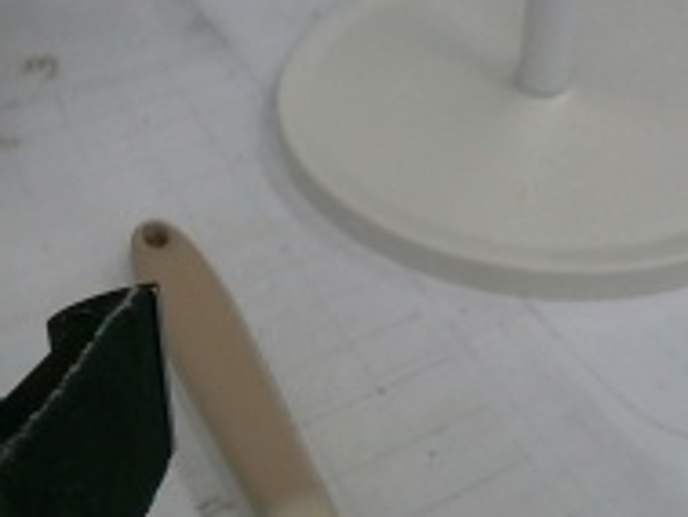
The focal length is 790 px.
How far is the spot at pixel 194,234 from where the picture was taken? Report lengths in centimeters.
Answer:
around 27.4cm
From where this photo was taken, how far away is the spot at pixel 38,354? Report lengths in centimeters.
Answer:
around 23.8cm
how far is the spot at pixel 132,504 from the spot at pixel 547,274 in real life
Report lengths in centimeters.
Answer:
around 17.4cm
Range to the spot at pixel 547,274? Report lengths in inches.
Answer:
around 9.4in
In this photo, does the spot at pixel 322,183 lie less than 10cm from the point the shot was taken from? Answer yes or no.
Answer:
no
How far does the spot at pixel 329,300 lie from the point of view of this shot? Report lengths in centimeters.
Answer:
around 24.7cm
